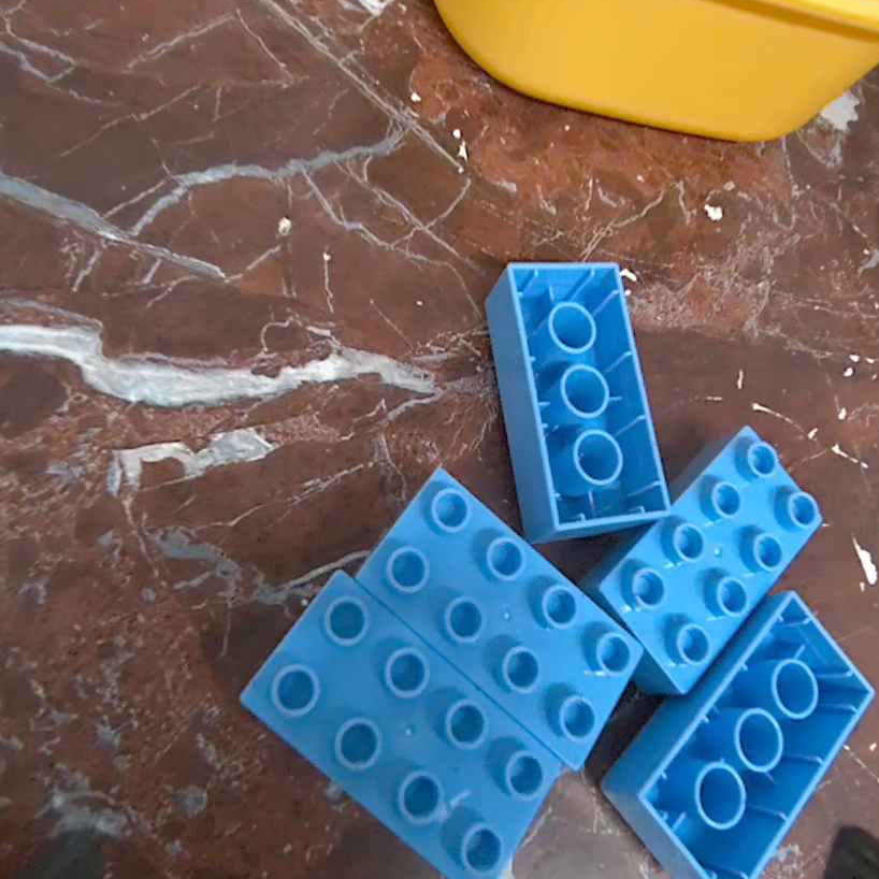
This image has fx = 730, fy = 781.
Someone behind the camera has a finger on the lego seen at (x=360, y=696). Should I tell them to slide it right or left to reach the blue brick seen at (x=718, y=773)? right
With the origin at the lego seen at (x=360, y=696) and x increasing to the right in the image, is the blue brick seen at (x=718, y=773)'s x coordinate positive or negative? positive
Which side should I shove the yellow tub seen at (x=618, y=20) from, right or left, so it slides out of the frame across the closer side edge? left
